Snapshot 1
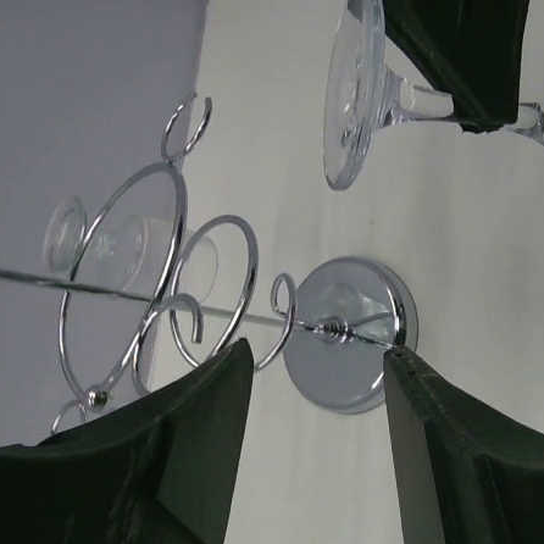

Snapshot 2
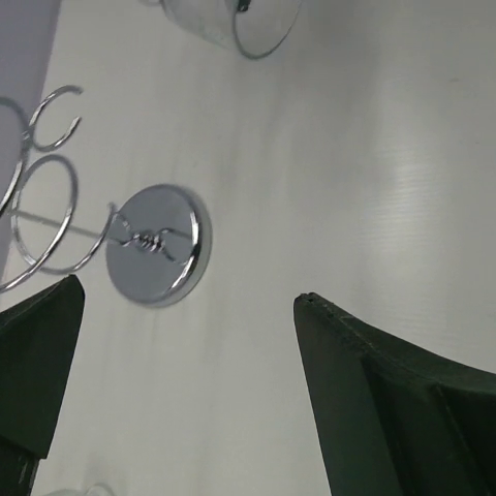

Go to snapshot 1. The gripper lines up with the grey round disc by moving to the right.
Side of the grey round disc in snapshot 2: left.
